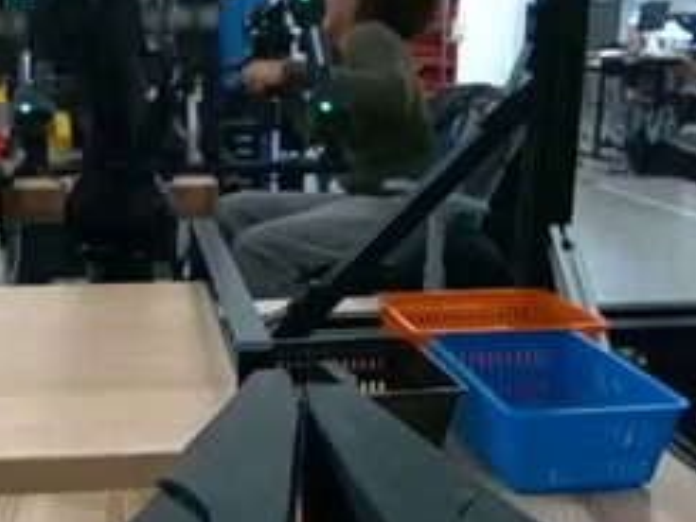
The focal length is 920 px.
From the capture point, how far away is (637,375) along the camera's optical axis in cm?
61.3

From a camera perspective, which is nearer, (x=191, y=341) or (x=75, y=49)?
(x=191, y=341)

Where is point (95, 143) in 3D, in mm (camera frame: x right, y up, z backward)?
(-197, 91, -694)

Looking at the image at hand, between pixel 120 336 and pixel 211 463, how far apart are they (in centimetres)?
29.7

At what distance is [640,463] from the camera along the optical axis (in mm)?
570

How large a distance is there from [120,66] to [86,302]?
0.284 meters

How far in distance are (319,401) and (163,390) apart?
0.225m

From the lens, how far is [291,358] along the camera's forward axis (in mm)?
686

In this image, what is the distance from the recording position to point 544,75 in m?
0.772

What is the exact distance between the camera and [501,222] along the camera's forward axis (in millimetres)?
837

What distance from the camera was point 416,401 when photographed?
58.1 centimetres

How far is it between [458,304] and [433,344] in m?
0.112

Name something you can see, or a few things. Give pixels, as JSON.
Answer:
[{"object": "person", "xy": [367, 78]}]

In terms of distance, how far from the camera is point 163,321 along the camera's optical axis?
38.3cm

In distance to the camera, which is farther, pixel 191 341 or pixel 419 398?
pixel 419 398

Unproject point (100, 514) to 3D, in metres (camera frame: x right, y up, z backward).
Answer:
(-0.143, -0.147, -0.517)

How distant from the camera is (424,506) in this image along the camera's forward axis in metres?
0.072

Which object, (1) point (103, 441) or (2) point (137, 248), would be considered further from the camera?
(2) point (137, 248)
